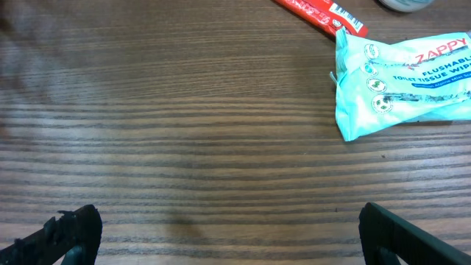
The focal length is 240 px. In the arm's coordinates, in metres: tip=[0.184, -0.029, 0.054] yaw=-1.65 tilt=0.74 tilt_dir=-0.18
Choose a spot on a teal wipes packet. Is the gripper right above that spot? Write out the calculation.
Teal wipes packet: pixel (405, 81)
Going straight down, the gripper lands at: (225, 211)
Error right in the picture ≈ 0.128 m
Error up in the picture ≈ 0.091 m
Picture right, in the arm's axes = (cos(yaw), sin(yaw)) = (cos(-1.65), sin(-1.65)) = (-0.079, -0.997)
Picture up, in the arm's axes = (-sin(yaw), cos(yaw)) = (0.997, -0.079)
Move = error right × picture right + error up × picture up = 0.128 × (-0.079, -0.997) + 0.091 × (0.997, -0.079) = (0.081, -0.135) m
Goal = tip + move = (0.184, -0.029) + (0.081, -0.135) = (0.265, -0.164) m
Length of the move = √(0.081² + (-0.135)²) = 0.157 m
Lined up (within 0.02 m)? 0.157 ≥ 0.02, so no
